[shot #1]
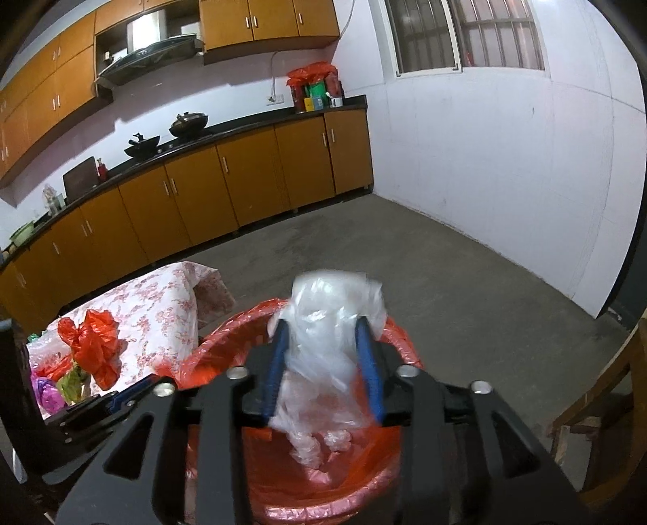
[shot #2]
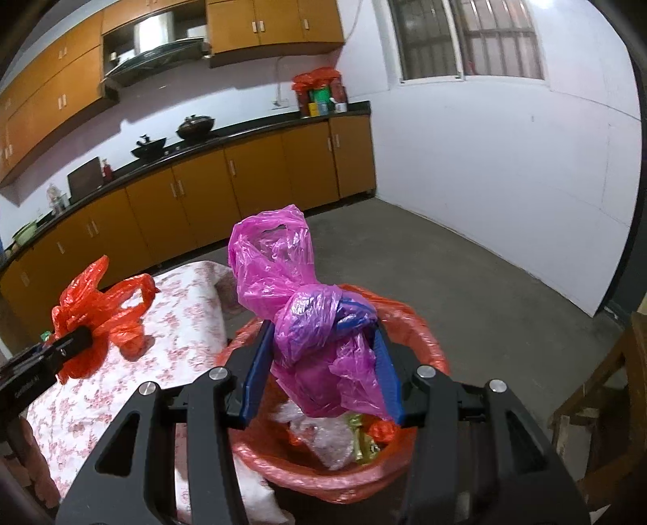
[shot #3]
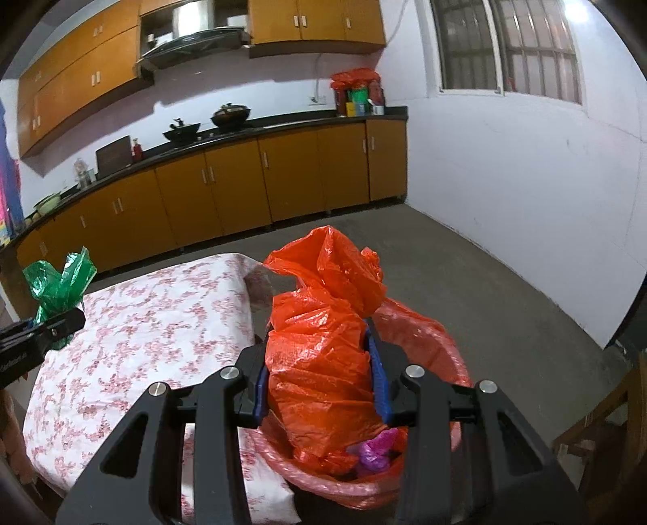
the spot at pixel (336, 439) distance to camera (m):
0.08
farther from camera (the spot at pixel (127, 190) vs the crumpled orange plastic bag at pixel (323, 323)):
spot at pixel (127, 190)
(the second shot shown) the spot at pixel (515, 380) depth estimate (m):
0.59
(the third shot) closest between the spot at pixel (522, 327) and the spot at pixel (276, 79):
spot at pixel (522, 327)
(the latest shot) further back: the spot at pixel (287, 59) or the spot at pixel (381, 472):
spot at pixel (287, 59)
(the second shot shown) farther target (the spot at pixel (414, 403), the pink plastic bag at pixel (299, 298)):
pink plastic bag at pixel (299, 298)
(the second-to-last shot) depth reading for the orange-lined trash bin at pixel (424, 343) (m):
0.28
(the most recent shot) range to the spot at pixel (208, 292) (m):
0.45
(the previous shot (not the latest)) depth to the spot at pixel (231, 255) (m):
0.14
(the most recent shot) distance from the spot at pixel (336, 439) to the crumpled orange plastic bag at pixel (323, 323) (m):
0.05
